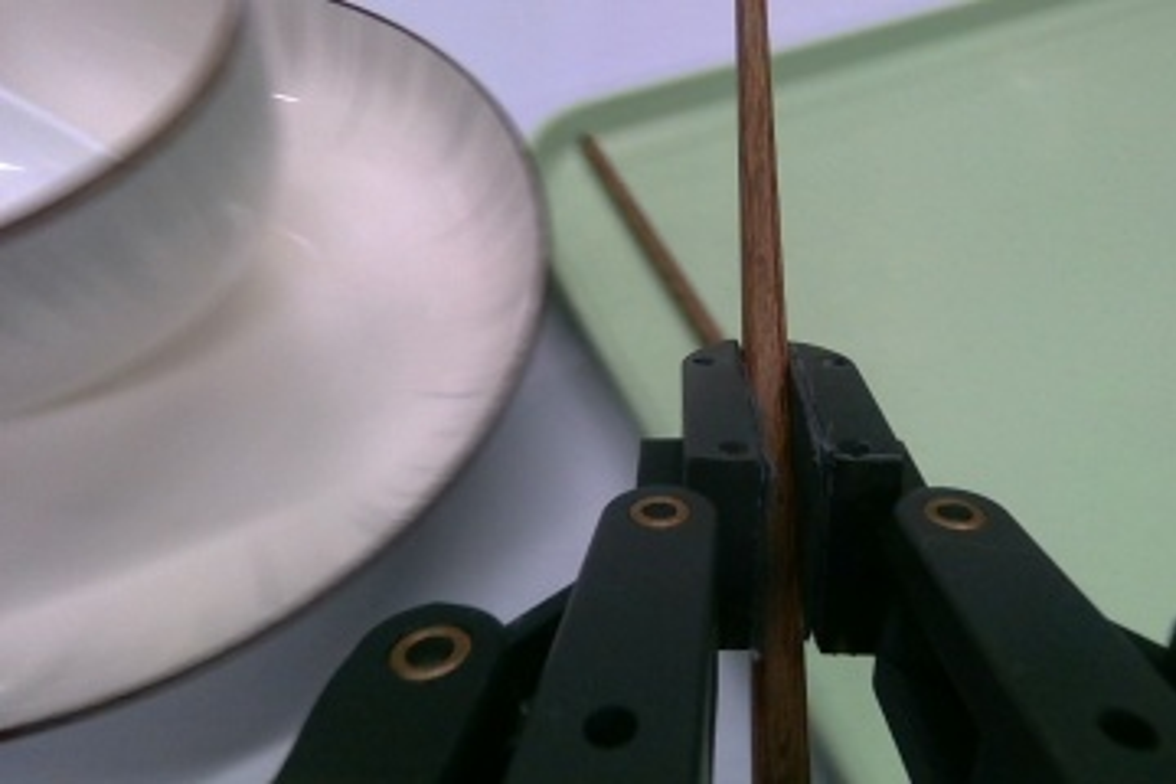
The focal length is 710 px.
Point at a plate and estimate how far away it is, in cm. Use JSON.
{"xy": [210, 485], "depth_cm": 14.6}
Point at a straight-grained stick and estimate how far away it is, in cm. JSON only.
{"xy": [775, 668], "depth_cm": 8.4}
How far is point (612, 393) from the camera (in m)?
0.175
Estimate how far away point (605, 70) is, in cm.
22.7
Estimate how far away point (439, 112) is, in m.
0.181
